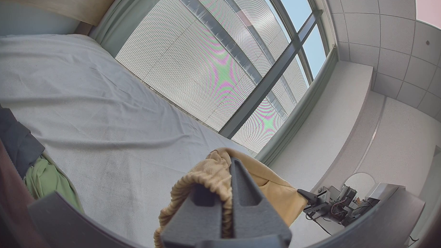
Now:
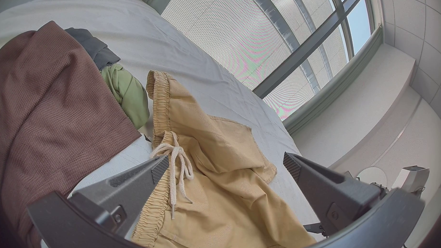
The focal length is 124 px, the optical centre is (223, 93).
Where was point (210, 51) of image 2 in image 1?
[170, 95]
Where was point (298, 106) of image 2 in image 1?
[270, 136]
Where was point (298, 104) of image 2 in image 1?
[270, 134]
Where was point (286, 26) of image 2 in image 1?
[248, 61]
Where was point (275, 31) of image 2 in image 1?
[236, 64]
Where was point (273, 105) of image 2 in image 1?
[244, 141]
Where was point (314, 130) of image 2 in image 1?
[290, 155]
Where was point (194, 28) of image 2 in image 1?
[152, 70]
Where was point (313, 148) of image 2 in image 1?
[293, 173]
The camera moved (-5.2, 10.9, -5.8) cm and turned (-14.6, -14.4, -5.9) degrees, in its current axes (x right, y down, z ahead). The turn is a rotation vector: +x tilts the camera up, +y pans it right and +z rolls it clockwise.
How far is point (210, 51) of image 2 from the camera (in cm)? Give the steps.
Match in image 1: (170, 95)
Lens distortion: small
Without the rotation = (170, 95) rotated by (14.6, 14.4, 5.9) degrees = (205, 60)
Disparity in y = 60 - 51 = 9 px, too small to triangulate
Estimated depth ~ 117.7 cm
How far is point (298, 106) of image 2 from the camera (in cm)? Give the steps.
Match in image 1: (270, 136)
Lens distortion: too large to triangulate
Estimated depth ~ 174.0 cm
